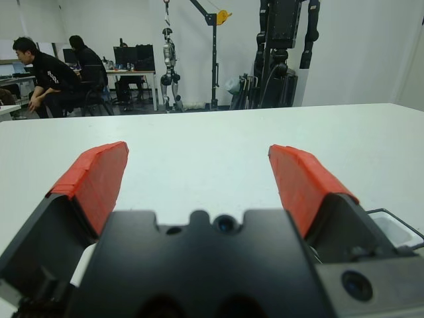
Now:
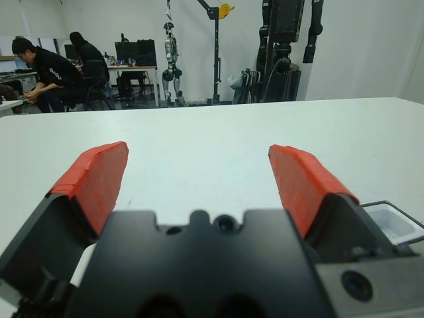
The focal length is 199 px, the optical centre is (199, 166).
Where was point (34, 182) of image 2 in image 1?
[32, 189]
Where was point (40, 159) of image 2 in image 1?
[38, 165]
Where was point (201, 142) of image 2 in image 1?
[200, 148]
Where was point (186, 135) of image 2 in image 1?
[185, 141]
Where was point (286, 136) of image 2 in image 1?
[284, 142]
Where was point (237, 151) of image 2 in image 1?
[236, 157]
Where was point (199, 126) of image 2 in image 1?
[197, 132]
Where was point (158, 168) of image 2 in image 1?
[157, 174]
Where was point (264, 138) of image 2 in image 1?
[262, 142]
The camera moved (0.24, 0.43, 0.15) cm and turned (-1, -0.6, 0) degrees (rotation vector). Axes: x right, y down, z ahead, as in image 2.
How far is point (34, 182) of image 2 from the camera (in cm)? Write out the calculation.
Match in image 1: (32, 189)
Lens distortion: small
Without the rotation = (32, 189) rotated by (1, 0.6, 0) degrees = (36, 185)
Parallax in y = 185 - 182 = 3 px, too small to triangulate
Depth ≈ 27.2 cm
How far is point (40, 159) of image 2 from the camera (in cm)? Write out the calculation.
Match in image 1: (38, 165)
Lens distortion: small
Without the rotation = (38, 165) rotated by (1, 0.6, 0) degrees = (41, 162)
Parallax in y = 162 - 159 = 3 px, too small to triangulate
Depth ≈ 33.7 cm
